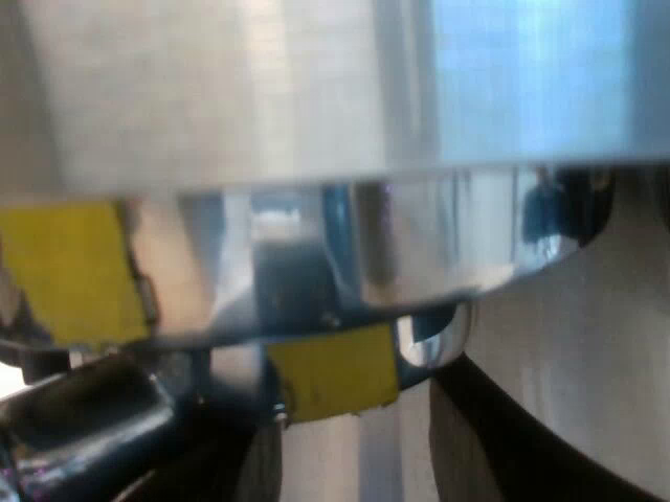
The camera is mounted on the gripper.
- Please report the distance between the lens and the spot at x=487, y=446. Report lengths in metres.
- 0.081 metres
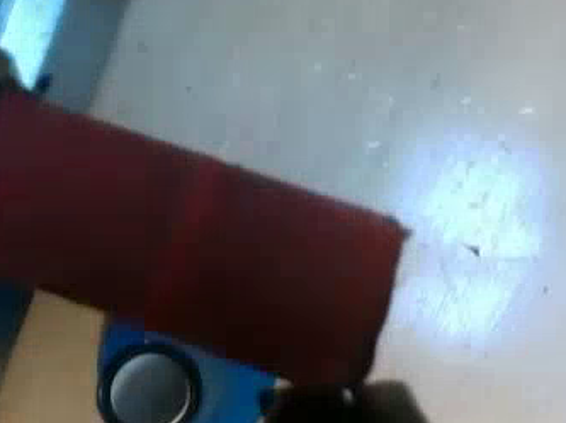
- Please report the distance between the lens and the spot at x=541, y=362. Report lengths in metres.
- 0.299 metres
